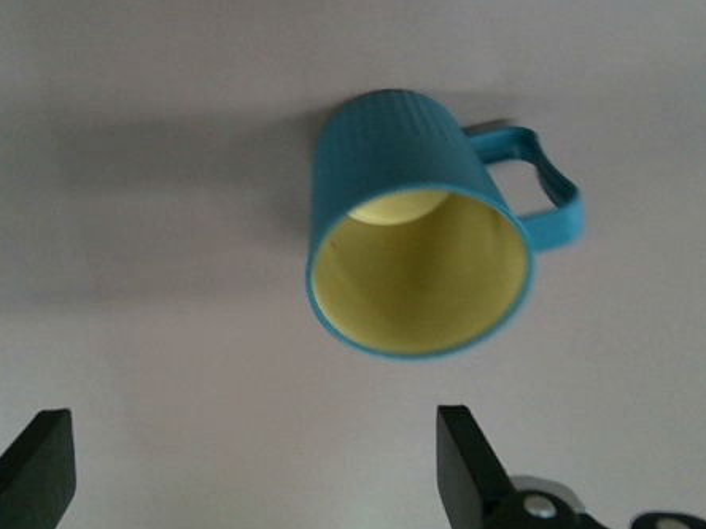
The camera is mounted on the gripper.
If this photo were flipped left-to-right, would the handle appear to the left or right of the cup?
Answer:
Left
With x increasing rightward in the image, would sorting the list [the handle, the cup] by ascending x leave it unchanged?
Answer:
No
